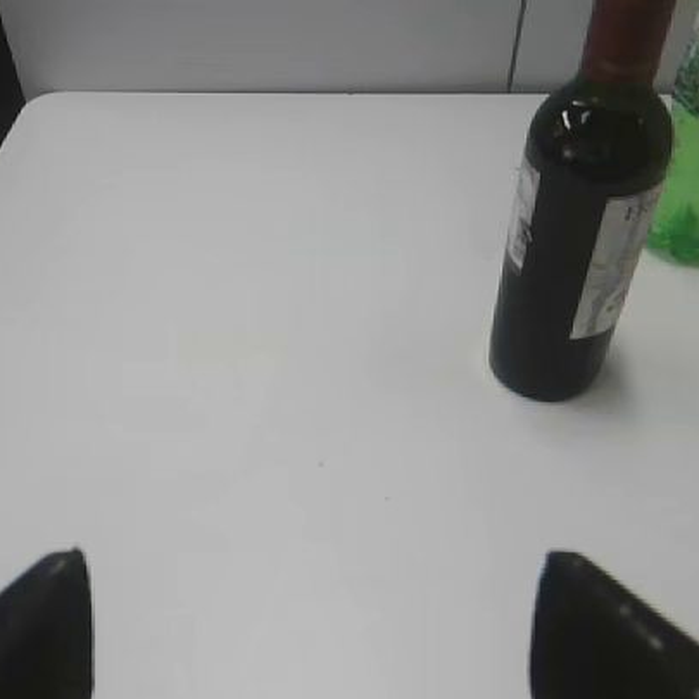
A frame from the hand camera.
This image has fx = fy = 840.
gripper has to go right for the wine? Write 1 for yes and 0 for no.
=> 1
What's the depth to the wine?
=> 35.2 centimeters.
How much do I need to move up or down, in my own frame, to center the gripper on the wine?
=> Up 1.2 centimeters.
